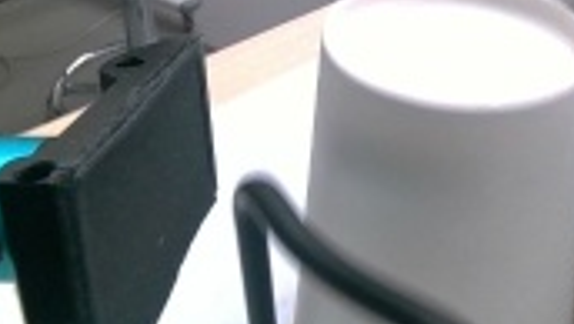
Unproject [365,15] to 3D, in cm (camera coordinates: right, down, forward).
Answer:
(1.6, -3.0, 14.6)

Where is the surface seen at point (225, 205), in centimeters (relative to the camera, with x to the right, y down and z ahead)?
(-2.6, 1.8, 33.6)

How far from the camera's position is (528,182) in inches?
4.97

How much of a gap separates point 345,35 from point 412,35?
13mm

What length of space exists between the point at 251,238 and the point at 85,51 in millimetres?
1678

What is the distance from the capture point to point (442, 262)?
13.5cm

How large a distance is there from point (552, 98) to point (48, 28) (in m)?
1.857

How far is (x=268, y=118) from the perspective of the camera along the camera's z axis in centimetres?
38.7

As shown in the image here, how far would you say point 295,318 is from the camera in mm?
189

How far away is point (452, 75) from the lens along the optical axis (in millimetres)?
127

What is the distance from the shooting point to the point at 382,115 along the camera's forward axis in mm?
126

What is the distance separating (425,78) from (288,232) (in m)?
0.036

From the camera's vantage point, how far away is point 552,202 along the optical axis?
0.434 ft

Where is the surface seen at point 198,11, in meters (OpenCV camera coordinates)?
(-0.223, -0.390, 1.900)

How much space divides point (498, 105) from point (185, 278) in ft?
0.678

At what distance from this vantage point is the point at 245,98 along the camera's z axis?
40.5 cm

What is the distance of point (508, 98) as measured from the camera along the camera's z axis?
120mm
